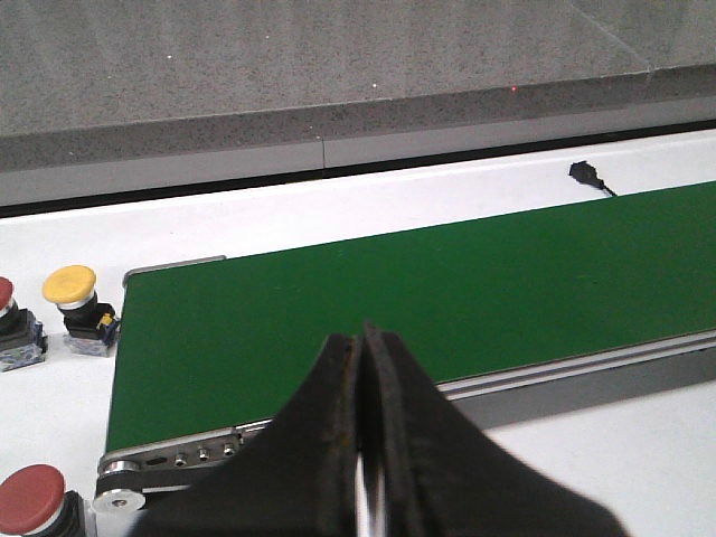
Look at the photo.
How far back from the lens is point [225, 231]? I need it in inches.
Depth: 22.6 inches.
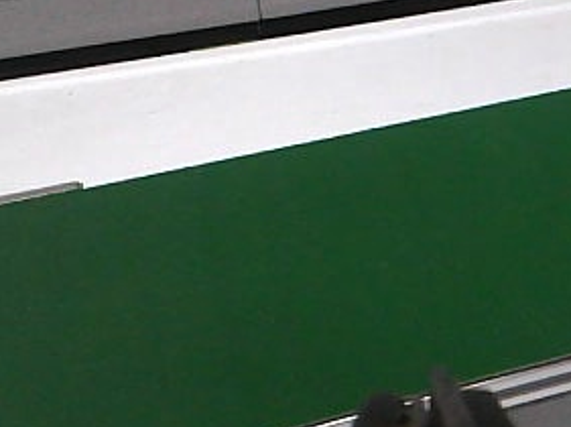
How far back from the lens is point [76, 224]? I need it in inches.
Depth: 17.3 inches.
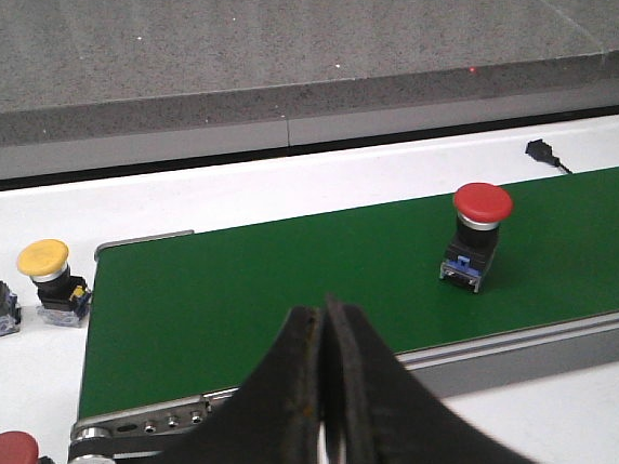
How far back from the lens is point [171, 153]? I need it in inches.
Depth: 24.3 inches.
